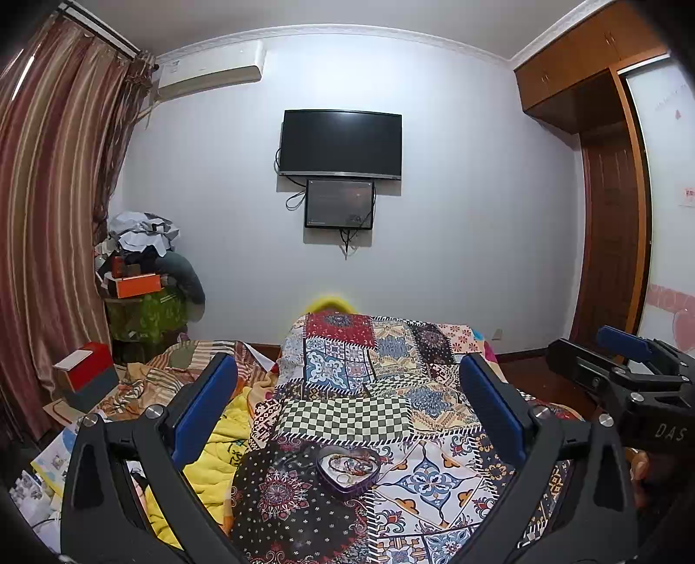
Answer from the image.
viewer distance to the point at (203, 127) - 1.43m
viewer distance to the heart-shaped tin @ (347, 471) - 0.33m
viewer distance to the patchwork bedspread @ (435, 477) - 0.34m
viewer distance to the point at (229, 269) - 1.61m
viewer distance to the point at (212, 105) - 1.41m
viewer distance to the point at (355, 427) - 0.45m
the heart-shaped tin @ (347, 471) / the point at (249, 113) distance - 1.90m
